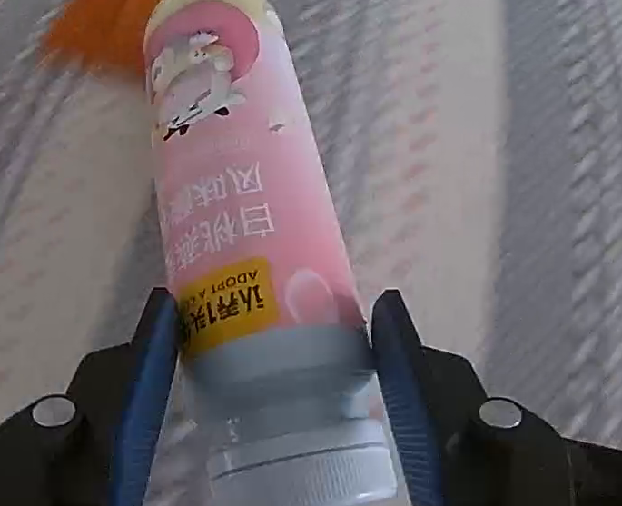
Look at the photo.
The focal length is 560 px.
<question>Q: distance between the surface at (46, 65) and the pink bottle at (237, 173)?</question>
<answer>The distance is about 148 millimeters.</answer>
<question>Find the distance between the pink bottle at (237, 173) and the camera.</question>
<answer>123 millimeters.</answer>
<question>Give me the range from the camera to the surface at (428, 279).</question>
<answer>Close to 187 millimeters.</answer>
<question>Is the surface at (159, 493) or the surface at (434, 107) the nearer one?</question>
<answer>The surface at (159, 493).</answer>
<question>In this picture, how far from the camera is the surface at (381, 361)?</question>
<answer>Roughly 109 millimeters.</answer>
<question>For my depth test, please say which of the surface at (46, 65) and the surface at (281, 47) is the farther object.</question>
<answer>That would be the surface at (46, 65).</answer>
<question>Could you estimate how far the surface at (567, 214) is from the camera?</question>
<answer>I'd say 198 millimeters.</answer>
